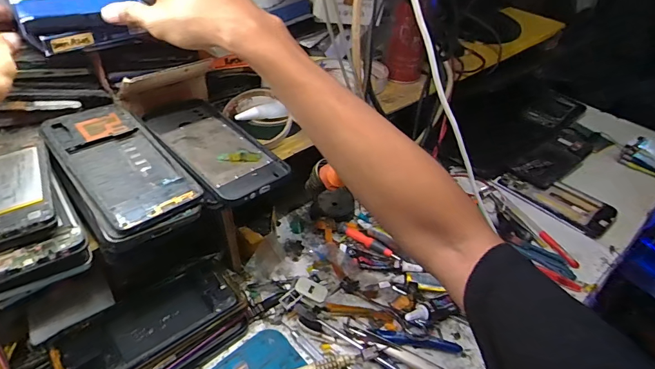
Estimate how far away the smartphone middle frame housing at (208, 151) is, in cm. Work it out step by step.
Endpoints: (158, 108), (266, 192)
True span ≈ 14.1 cm
Span in pixels = √((266 − 158)² + (192 − 108)²) = 137 px
Focal length ≈ 390 px
Depth = focal length × true span ÷ span in pixels = 390 × 14.1 ÷ 137 = 40.1 cm
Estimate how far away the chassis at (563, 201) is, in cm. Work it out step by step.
Endpoints: (504, 174), (606, 231)
True span ≈ 18.4 cm
Span in pixels = √((606 − 504)² + (231 − 174)²) = 117 px
Depth = focal length × true span ÷ span in pixels = 390 × 18.4 ÷ 117 = 61.3 cm
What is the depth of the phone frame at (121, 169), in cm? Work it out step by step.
Endpoints: (60, 116), (156, 222)
True span ≈ 12.6 cm
Span in pixels = √((156 − 60)² + (222 − 116)²) = 143 px
Depth = focal length × true span ÷ span in pixels = 390 × 12.6 ÷ 143 = 34.4 cm
